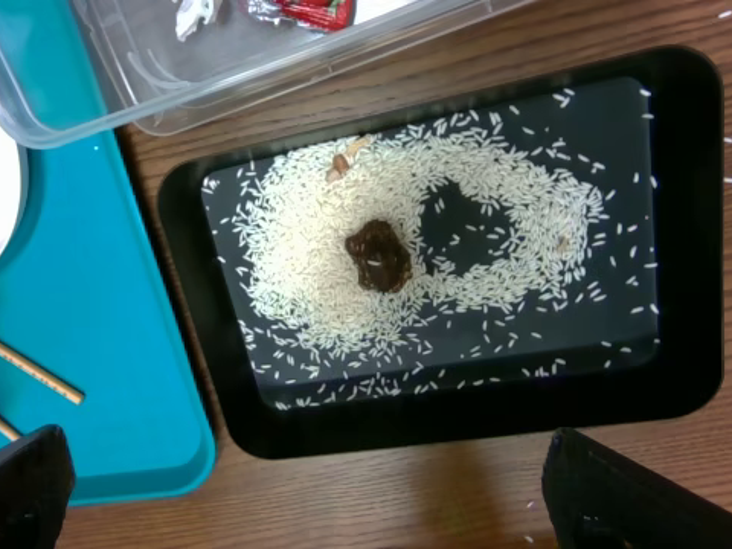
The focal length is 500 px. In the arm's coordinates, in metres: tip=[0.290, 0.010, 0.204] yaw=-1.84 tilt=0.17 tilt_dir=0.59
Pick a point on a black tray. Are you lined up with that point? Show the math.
Black tray: at (661, 389)
Spot straight below the gripper: (352, 222)
Error right in the picture ≈ 0.182 m
Error up in the picture ≈ -0.091 m
Picture right, in the arm's axes = (cos(yaw), sin(yaw)) = (cos(-1.84), sin(-1.84)) = (-0.266, -0.964)
Picture up, in the arm's axes = (-sin(yaw), cos(yaw)) = (0.964, -0.266)
Move = error right × picture right + error up × picture up = 0.182 × (-0.266, -0.964) + (-0.091) × (0.964, -0.266) = (-0.136, -0.151) m
Target = tip + move = (0.290, 0.010) + (-0.136, -0.151) = (0.154, -0.141) m
Distance to move = √((-0.136)² + (-0.151)²) = 0.203 m
Lined up (within 0.02 m)? 0.203 ≥ 0.02, so no
